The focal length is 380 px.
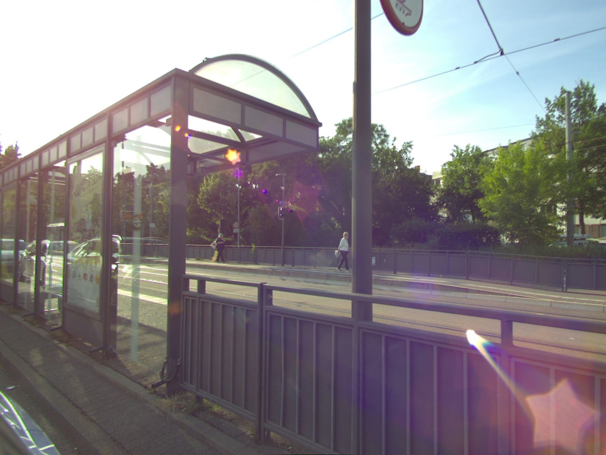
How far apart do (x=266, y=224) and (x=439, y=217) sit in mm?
14490

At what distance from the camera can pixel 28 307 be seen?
21.5 ft

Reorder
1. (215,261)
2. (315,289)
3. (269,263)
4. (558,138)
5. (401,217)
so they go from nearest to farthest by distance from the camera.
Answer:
(315,289)
(269,263)
(215,261)
(401,217)
(558,138)

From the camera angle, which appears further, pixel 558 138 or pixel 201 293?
pixel 558 138

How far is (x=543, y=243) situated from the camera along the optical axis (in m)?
21.2

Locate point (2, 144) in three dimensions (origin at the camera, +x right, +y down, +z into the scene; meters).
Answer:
(-11.40, -3.05, 14.72)

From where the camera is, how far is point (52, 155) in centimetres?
544

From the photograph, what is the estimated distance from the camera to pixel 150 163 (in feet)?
23.4

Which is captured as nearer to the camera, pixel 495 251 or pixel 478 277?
pixel 478 277

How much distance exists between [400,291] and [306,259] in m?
7.26

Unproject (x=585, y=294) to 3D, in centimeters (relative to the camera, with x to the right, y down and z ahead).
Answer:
(788, 180, 1029)

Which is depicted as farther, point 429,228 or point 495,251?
point 429,228

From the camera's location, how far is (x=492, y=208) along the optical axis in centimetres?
2363

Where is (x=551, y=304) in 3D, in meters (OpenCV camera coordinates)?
(5.88, 1.76, 8.73)

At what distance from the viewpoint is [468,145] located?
105ft

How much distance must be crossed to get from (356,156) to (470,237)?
23540 mm

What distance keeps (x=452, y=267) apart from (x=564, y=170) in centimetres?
1613

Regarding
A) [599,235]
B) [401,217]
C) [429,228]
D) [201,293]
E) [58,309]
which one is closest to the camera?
[58,309]

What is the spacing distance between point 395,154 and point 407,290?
32459 mm

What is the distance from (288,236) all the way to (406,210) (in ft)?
35.6

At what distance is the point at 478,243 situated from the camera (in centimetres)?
2338

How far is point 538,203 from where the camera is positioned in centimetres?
2338

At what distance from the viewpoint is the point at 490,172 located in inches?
955
